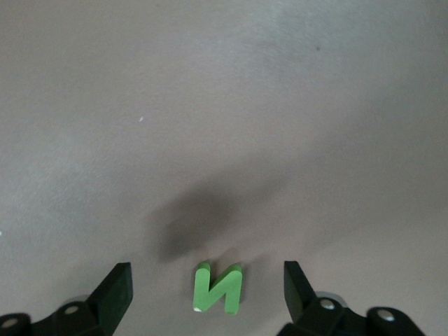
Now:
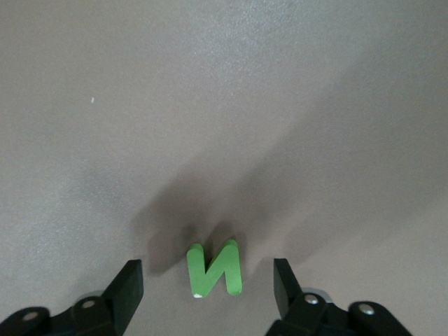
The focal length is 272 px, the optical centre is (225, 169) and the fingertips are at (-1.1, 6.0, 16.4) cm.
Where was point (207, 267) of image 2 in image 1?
[211, 285]
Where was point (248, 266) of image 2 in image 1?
[247, 290]
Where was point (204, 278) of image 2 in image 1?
[206, 295]
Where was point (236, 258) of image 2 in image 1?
[238, 283]
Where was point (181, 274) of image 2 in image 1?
[185, 286]
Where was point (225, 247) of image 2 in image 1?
[230, 272]
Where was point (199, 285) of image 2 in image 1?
[200, 301]
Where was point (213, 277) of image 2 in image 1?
[215, 296]
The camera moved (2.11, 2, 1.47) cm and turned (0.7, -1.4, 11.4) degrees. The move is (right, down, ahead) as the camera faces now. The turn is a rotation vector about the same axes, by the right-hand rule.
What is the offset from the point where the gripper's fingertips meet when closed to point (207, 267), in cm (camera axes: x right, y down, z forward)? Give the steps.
In image 1: (211, 285)
Lens distortion: small
Corrected for the turn = (211, 285) rotated by (-0.7, 1.4, -11.4) degrees = (241, 289)
Parallax in x = 241 - 207 = 34 px
Pixels from centre = 241 - 225 = 16 px
Depth = (focal length * move right - pixels from centre * move ahead) / parallax = (272 * 2.11 - 16 * 1.47) / 34 = (573.92 - 23.52) / 34 = 550.4 / 34 = 16.2 cm
Right of the camera = (x - centre x) * depth / focal length = (207 - 225) * 16.2 / 272 = -1.1 cm
Down from the camera = (y - centre y) * depth / focal length = (267 - 169) * 16.2 / 272 = 5.8 cm
Offset = (right, down, depth) - fingertips = (-1.1, 5.8, 16.2) - (-1.1, 6.0, 16.4) = (0.0, -0.2, -0.2) cm
Between the fingers? yes
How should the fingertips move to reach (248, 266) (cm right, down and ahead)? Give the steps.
In image 1: (247, 290)
Lens distortion: small
Corrected for the turn = (247, 290) rotated by (-0.7, 1.4, -11.4) degrees = (278, 287)
Parallax in x = 278 - 248 = 30 px
Pixels from centre = 278 - 225 = 53 px
Depth = (focal length * move right - pixels from centre * move ahead) / parallax = (272 * 2.11 - 53 * 1.47) / 30 = (573.92 - 77.91) / 30 = 496.01 / 30 = 16.5 cm
Right of the camera = (x - centre x) * depth / focal length = (248 - 225) * 16.5 / 272 = 1.4 cm
Down from the camera = (y - centre y) * depth / focal length = (266 - 169) * 16.5 / 272 = 5.9 cm
Offset = (right, down, depth) - fingertips = (1.4, 5.9, 16.5) - (-1.1, 6.0, 16.4) = (2.5, -0.1, 0.1) cm
Between the fingers? maybe
